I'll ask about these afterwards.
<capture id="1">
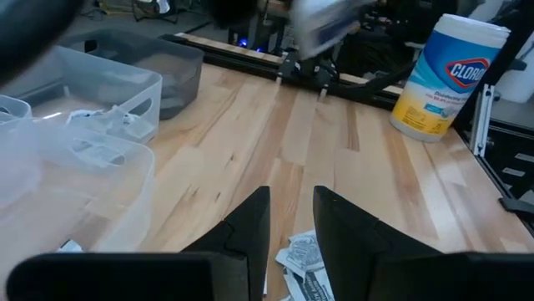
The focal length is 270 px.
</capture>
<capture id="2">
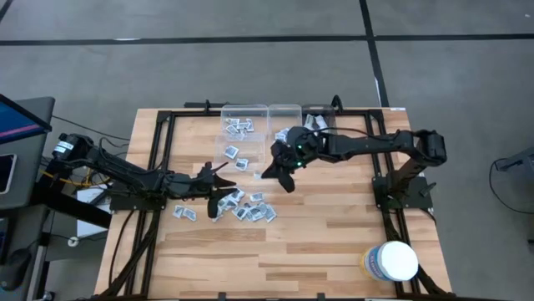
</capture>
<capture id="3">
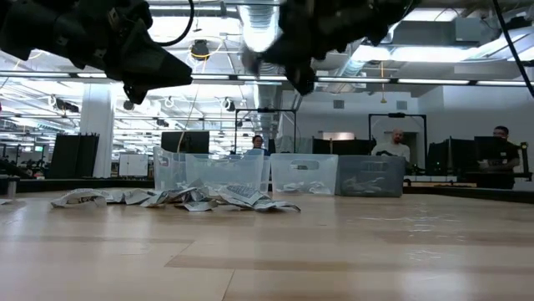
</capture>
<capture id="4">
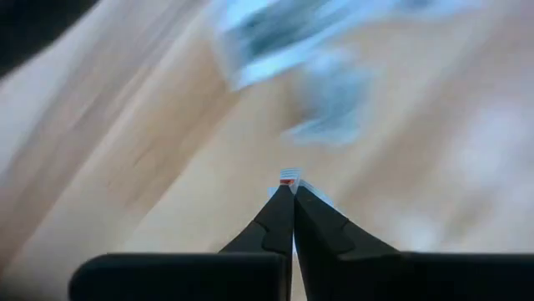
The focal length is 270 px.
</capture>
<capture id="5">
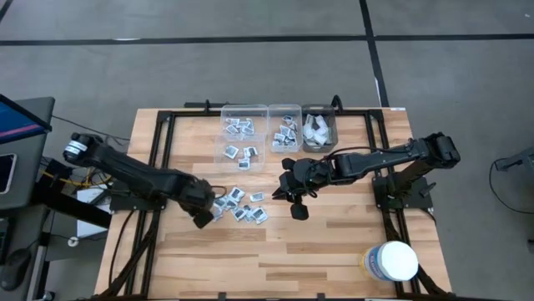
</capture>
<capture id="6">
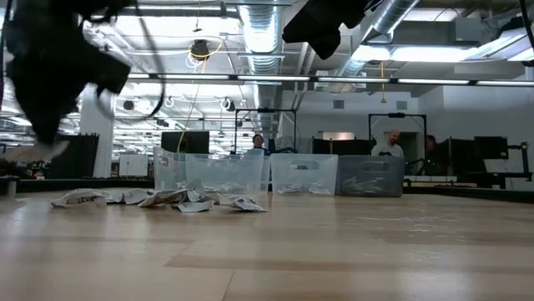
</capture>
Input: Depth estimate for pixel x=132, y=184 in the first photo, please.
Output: 30.3 cm
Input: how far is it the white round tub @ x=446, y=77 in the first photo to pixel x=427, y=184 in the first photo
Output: 18.8 cm
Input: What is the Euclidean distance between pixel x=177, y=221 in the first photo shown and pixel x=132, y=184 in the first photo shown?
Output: 7.4 cm
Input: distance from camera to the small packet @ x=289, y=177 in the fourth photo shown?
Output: 15.4 cm
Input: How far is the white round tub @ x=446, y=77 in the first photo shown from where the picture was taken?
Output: 44.9 cm
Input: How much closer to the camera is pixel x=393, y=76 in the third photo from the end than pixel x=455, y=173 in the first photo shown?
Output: 30.0 cm
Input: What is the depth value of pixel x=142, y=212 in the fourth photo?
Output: 14.6 cm
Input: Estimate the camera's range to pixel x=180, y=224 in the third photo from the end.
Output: 15.2 cm
